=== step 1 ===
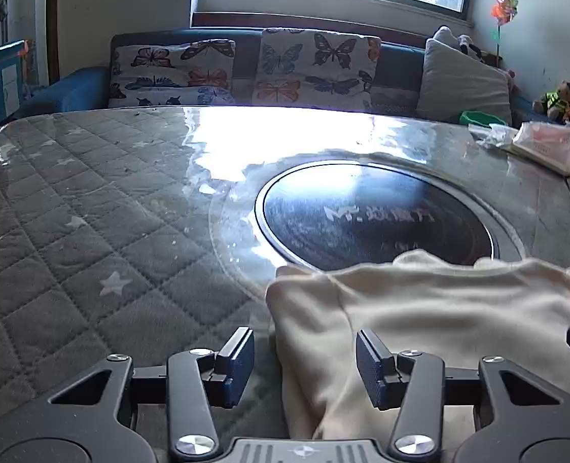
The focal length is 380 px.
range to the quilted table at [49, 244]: 27.0 cm
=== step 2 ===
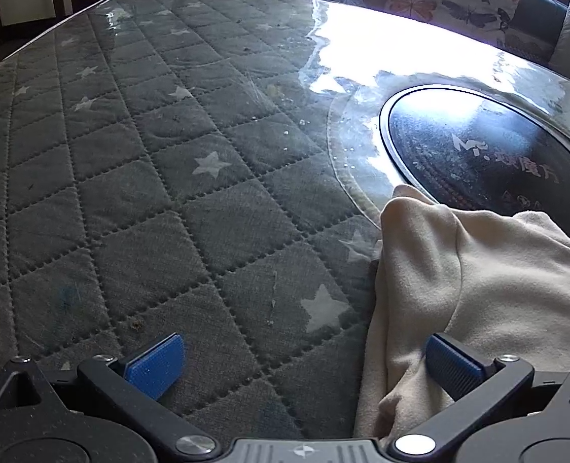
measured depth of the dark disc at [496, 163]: 27.7 cm
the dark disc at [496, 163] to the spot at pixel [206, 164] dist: 23.1 cm
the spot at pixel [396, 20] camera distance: 48.9 cm
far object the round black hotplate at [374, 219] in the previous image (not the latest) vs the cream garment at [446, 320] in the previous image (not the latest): The round black hotplate
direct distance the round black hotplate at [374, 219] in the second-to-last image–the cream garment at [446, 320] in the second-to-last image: 15.7 cm
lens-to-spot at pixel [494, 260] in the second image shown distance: 17.9 cm
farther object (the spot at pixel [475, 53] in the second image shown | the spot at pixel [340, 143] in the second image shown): The spot at pixel [475, 53] in the second image shown
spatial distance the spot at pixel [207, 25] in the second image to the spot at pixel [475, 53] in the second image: 36.8 cm
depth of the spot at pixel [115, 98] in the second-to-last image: 156.5 cm
